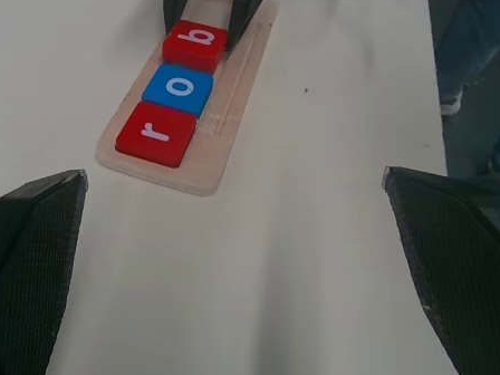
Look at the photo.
the red block seen at <156, 134>_width (cm) = 3
the blue block seen at <175, 87> grasp width (cm) = 3
